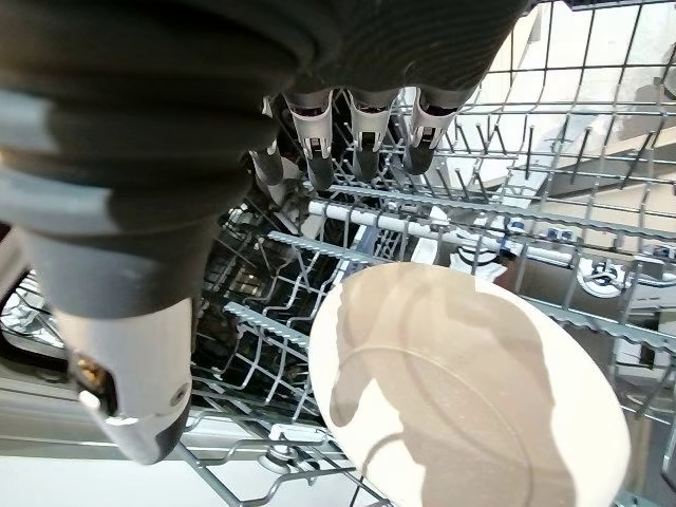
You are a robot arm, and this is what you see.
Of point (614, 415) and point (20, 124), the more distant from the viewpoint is point (614, 415).
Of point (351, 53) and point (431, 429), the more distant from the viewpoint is point (431, 429).
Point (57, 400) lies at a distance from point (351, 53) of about 298 mm.
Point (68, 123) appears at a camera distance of 41 mm.
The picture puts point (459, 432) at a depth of 196 mm.
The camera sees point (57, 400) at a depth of 244 mm.
